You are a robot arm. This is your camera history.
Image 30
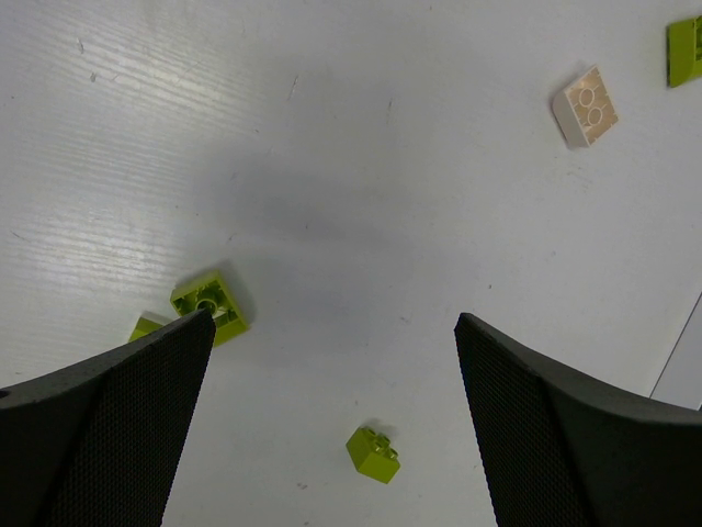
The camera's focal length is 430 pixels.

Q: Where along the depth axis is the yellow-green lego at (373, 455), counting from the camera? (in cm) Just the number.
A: 32.1
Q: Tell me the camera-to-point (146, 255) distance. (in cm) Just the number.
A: 26.5
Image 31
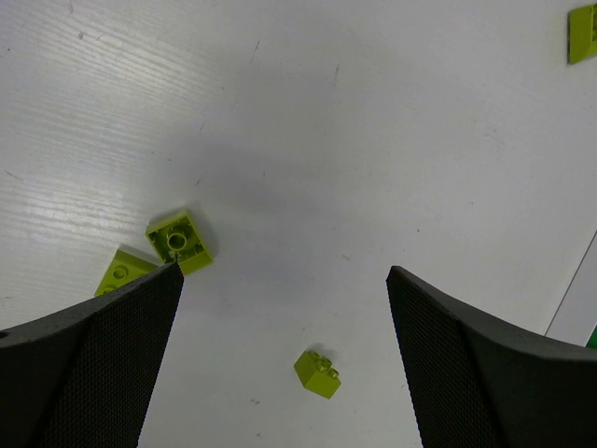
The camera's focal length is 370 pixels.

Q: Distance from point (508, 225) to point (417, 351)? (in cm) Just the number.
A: 32.7
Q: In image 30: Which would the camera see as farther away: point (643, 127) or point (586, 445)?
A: point (643, 127)
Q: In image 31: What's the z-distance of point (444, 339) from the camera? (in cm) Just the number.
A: 9.3
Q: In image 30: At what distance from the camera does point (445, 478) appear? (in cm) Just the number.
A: 39.2
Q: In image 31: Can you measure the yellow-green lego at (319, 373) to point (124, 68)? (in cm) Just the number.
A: 27.8
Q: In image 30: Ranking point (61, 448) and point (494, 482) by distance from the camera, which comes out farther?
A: point (494, 482)
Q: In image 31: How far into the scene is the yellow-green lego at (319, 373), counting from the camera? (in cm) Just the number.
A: 31.7
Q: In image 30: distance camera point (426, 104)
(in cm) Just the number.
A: 28.9
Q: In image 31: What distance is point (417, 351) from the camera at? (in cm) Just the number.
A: 11.3
